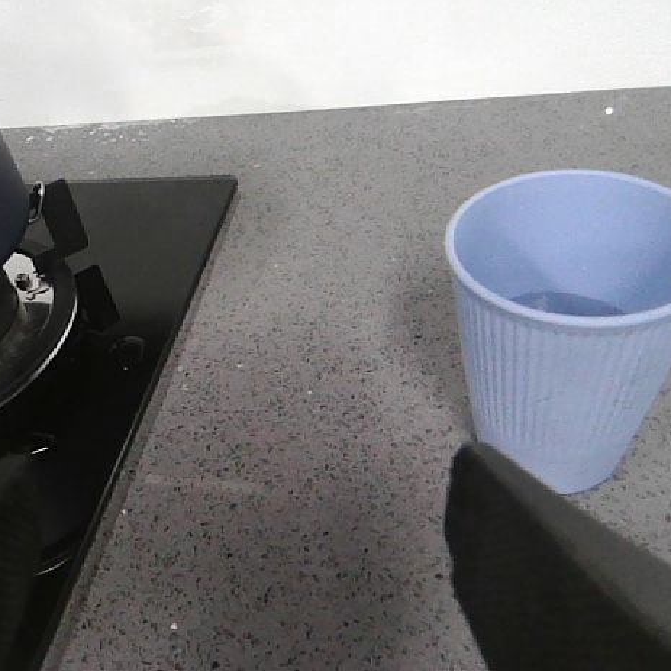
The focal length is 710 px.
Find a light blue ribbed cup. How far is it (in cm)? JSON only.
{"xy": [578, 265], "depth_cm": 27.8}
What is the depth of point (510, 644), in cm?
9.4
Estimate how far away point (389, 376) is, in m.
0.346
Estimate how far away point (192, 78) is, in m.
0.563
